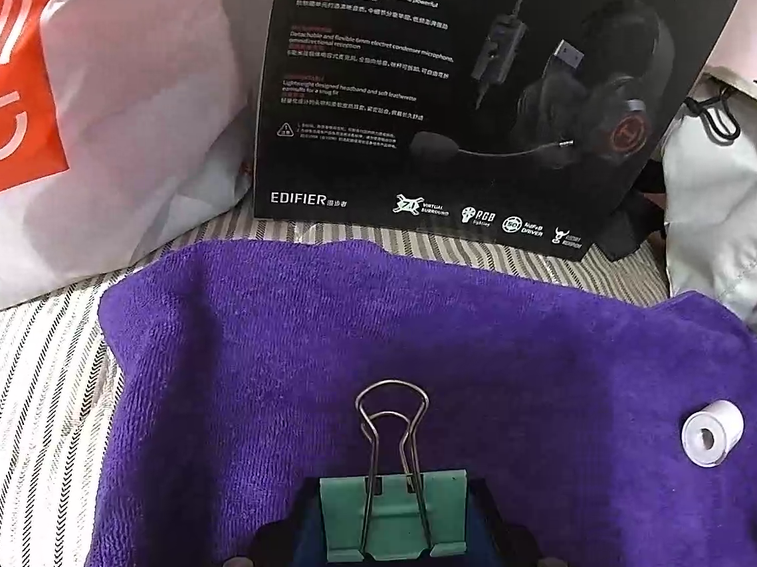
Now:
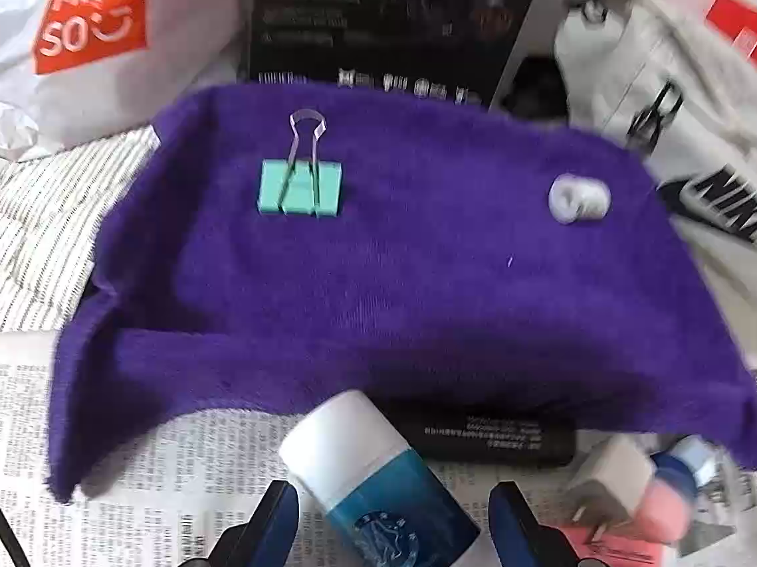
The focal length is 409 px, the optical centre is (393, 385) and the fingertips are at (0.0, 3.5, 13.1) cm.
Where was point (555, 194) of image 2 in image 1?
[691, 429]
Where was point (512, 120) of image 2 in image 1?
[633, 299]
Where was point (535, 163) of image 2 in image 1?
[662, 374]
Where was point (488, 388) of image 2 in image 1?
out of view
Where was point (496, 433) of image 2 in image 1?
out of view
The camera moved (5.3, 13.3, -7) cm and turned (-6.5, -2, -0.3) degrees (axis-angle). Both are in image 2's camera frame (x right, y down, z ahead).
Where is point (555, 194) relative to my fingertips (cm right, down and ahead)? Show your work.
Same point in image 1: (691, 429)
Lens distortion: too large to triangulate
Depth by eye ~ 23.6 cm
Right of the camera ~ 10.8 cm
Down from the camera ~ -12.8 cm
Offset = (right, down, depth) - fingertips = (10.8, -12.8, 23.6) - (0.0, 3.5, 13.1) = (10.8, -16.3, 10.5) cm
Between the fingers? no
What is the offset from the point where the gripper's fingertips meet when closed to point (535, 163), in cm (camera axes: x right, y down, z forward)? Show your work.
Same point in image 1: (662, 374)
Lens distortion: too large to triangulate
Depth by eye ~ 24.9 cm
Right of the camera ~ 10.2 cm
Down from the camera ~ -15.9 cm
Offset = (right, down, depth) - fingertips = (10.2, -15.9, 24.9) - (0.0, 3.5, 13.1) = (10.2, -19.4, 11.8) cm
Between the fingers? no
